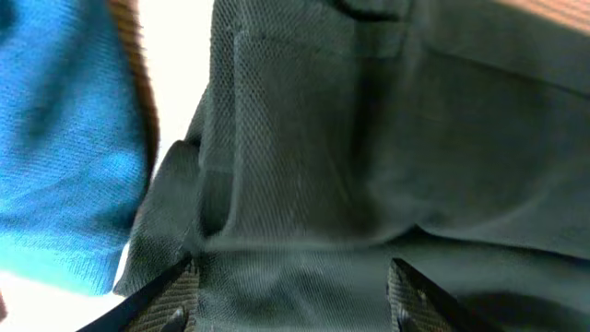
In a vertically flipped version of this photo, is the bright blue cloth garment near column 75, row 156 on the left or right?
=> Left.
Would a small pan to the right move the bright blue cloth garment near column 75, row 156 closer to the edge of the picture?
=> Yes.
